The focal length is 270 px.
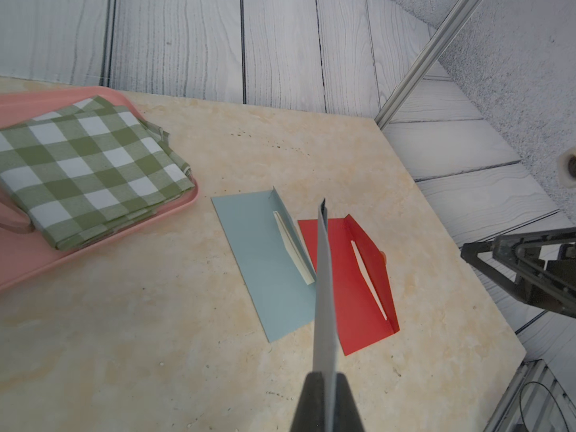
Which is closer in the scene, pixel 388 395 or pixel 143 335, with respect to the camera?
pixel 143 335

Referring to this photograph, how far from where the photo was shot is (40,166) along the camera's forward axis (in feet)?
1.081

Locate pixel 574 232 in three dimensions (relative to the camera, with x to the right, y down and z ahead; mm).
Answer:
(185, 9, 151)

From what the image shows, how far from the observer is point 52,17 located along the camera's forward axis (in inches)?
15.16

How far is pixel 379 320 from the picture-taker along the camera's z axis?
42.7 cm

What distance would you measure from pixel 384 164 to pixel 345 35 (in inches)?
11.81

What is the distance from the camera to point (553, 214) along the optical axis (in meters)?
0.507

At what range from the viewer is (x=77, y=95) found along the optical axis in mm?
404

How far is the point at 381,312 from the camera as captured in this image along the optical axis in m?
0.436

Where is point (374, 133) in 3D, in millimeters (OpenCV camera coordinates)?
(263, -228, 782)

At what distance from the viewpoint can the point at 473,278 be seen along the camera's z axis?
2.015ft

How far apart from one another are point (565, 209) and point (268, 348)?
0.648m

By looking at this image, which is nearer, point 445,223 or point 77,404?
point 77,404

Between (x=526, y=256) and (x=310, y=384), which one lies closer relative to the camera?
(x=310, y=384)

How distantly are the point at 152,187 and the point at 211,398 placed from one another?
250 mm

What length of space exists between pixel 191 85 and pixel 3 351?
1.434 ft

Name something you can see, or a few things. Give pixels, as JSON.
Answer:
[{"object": "envelope", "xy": [325, 289]}]

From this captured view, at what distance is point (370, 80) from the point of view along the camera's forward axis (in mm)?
698
